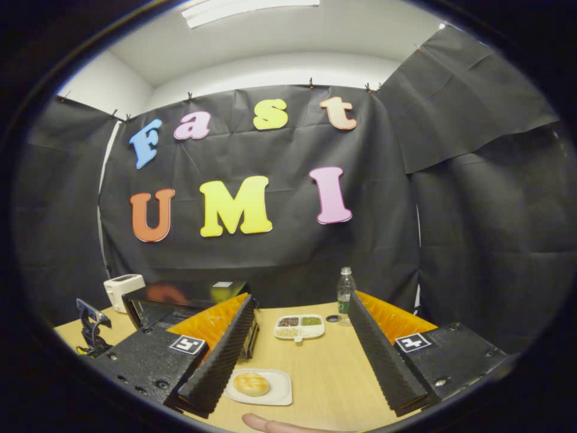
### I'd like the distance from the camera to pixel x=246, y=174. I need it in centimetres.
Roughly 89.6 centimetres.

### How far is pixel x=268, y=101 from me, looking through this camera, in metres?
Roughly 0.937 metres.

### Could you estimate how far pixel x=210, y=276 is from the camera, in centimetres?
Roughly 82.0 centimetres.

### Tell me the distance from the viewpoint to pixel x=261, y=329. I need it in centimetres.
Roughly 55.8 centimetres.

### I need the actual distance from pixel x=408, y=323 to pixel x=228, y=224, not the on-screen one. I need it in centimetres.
Roughly 85.6 centimetres.

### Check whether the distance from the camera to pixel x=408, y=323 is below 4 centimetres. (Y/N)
N.

